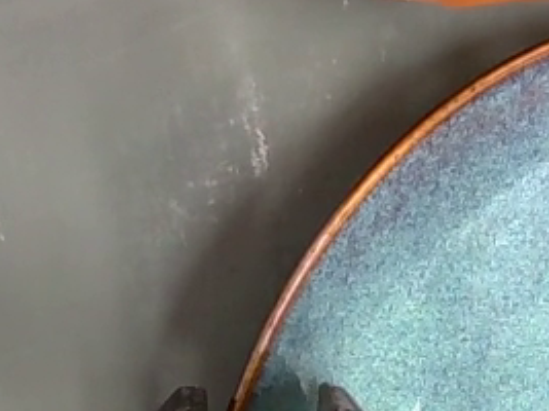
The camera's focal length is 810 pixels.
| camera depth of the surface at [389, 27] | 17 cm |
| range to the surface at [202, 348] | 16 cm |
| the surface at [101, 323] depth value | 15 cm |
| the surface at [204, 377] z-depth | 16 cm |
| depth at the surface at [7, 163] | 14 cm |
